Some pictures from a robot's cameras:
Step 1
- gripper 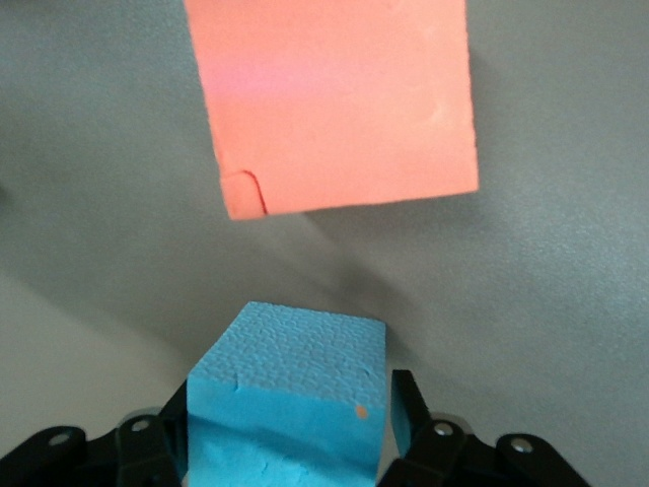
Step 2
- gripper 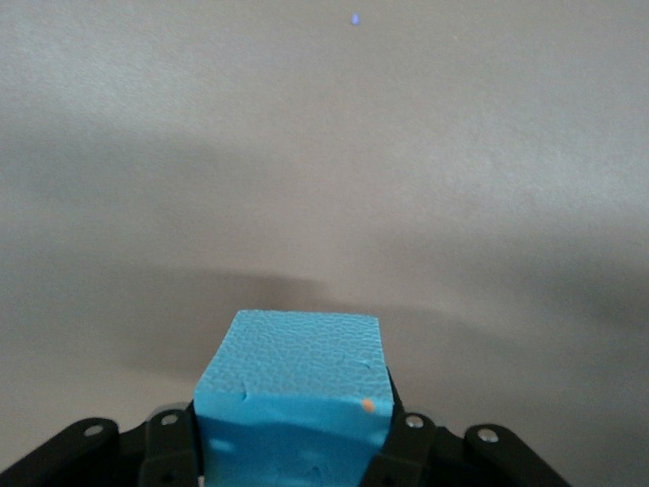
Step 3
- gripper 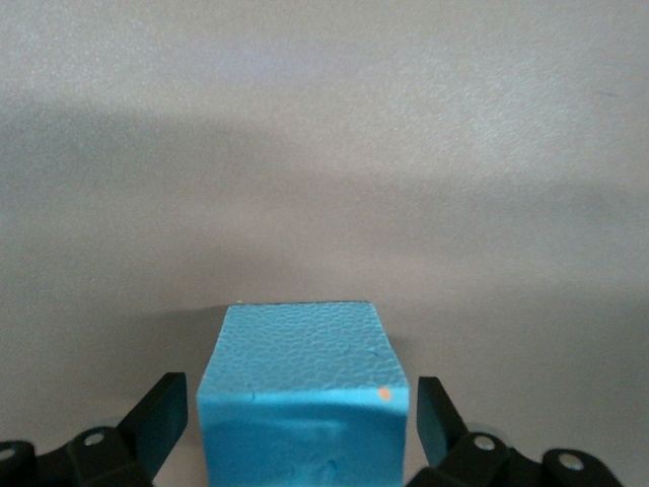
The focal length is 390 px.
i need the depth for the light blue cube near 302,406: around 10.5 cm
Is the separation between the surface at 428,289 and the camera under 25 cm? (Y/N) Y
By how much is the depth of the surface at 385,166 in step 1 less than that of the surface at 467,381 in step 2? 14.9 cm
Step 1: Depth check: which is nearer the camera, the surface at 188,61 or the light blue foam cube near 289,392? the light blue foam cube near 289,392
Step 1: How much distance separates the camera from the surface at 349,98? around 9.0 cm
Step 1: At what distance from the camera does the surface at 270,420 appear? around 11.5 cm
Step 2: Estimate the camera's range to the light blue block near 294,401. around 10.8 cm
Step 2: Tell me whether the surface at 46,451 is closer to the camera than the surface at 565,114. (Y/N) Y
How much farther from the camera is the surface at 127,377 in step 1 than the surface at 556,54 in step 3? 4.5 cm
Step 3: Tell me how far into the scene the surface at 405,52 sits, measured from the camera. around 13.9 cm
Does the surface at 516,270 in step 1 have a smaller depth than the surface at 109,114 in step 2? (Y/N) Y
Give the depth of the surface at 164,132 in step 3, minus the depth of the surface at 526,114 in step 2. -7.1 cm
